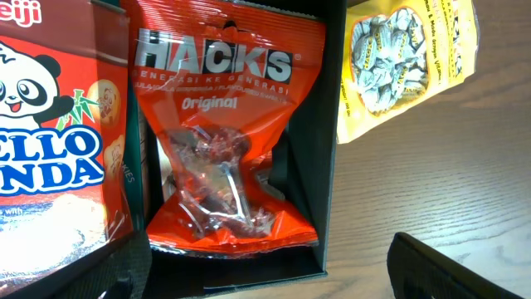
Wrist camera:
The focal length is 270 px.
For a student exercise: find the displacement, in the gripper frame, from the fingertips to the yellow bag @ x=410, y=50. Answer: Looks like 12.2 cm right, 4.8 cm up and 17.1 cm forward.
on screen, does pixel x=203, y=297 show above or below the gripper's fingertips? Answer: Pixel x=203, y=297 appears below the gripper's fingertips in the image.
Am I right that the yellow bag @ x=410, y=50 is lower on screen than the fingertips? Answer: No.
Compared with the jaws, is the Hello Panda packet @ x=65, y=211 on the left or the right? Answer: Left.
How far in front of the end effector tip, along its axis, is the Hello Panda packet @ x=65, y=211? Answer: Roughly 2.2 cm ahead of the tips.
